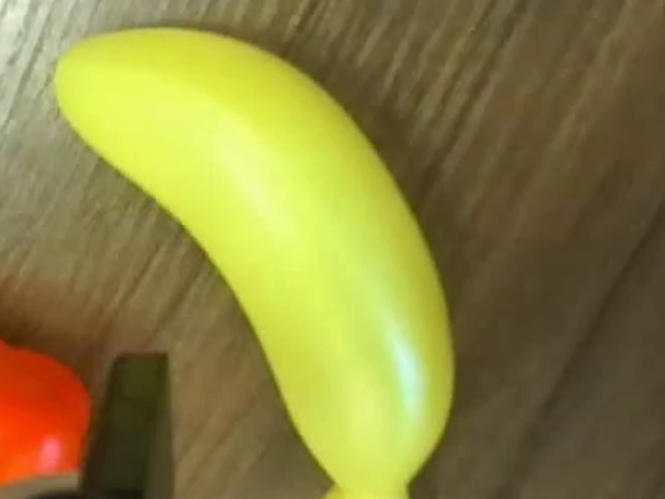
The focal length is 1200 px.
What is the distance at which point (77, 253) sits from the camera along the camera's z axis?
21.3 cm

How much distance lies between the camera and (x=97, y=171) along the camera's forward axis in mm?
209

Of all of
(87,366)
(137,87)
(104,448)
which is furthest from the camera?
(87,366)

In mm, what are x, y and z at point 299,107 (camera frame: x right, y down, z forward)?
(-5, -22, 190)

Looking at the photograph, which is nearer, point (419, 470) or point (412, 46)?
point (412, 46)

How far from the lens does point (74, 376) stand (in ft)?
0.697

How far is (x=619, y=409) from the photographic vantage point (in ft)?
0.710

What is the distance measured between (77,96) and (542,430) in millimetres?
101

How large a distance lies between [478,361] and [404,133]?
43 mm

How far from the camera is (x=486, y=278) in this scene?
210 millimetres

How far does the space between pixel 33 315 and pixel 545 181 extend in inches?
3.70

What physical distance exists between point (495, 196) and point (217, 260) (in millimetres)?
48

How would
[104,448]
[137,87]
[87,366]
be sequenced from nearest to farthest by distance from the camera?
[104,448]
[137,87]
[87,366]

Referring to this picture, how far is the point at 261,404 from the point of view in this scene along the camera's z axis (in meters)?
0.220

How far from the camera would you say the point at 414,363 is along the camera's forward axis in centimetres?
19.8

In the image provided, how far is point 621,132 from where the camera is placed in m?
0.202

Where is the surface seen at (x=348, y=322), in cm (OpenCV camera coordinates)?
(0.3, 1.2, 19.4)

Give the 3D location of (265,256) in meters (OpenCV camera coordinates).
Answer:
(-0.011, 0.001, 0.193)

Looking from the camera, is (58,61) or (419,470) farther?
(419,470)

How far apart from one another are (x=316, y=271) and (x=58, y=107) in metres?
0.054

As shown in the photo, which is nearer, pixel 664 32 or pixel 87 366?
pixel 664 32

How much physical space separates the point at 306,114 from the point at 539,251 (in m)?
0.049

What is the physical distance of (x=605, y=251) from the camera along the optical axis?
8.18 inches
